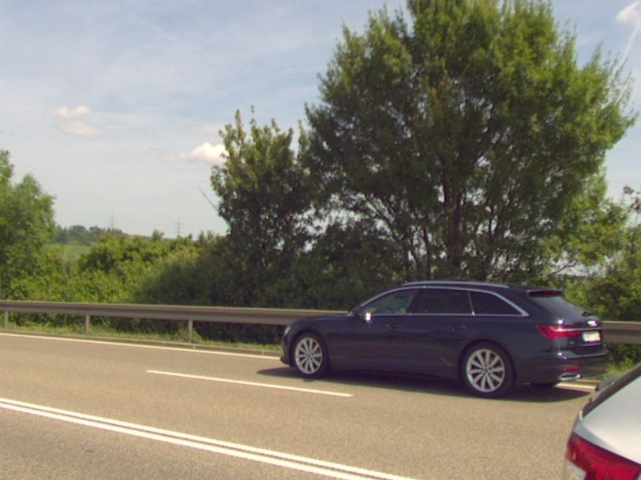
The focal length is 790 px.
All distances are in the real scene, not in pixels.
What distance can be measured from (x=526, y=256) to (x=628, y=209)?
2.30m

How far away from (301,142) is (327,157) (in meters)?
2.25

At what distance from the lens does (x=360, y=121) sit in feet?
60.1

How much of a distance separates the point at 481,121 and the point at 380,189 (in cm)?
255

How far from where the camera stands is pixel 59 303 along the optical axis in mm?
25068

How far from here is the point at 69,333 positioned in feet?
71.5

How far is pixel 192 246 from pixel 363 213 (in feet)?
22.4

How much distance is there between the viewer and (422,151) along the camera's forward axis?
665 inches

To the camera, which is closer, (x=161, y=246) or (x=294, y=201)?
(x=294, y=201)

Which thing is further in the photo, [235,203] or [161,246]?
[161,246]

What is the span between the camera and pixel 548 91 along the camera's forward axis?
50.4 feet

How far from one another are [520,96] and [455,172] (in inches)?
81.1

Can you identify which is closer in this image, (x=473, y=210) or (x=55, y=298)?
(x=473, y=210)

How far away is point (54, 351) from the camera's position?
55.9 ft

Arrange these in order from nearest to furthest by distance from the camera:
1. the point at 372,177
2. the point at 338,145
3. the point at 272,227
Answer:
the point at 372,177, the point at 338,145, the point at 272,227

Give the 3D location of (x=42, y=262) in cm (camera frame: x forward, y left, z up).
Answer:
(2736, 981, -75)

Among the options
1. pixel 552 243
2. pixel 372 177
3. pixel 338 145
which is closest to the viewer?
pixel 552 243

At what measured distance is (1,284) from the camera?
2711 centimetres

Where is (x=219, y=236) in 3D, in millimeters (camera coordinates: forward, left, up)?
(23344, 3014, 107)

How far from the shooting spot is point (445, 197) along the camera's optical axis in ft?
57.9

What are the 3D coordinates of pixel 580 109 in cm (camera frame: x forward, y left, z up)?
(1516, -491, 240)

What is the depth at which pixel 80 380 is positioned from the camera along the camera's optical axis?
11551mm

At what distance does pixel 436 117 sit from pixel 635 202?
14.0ft
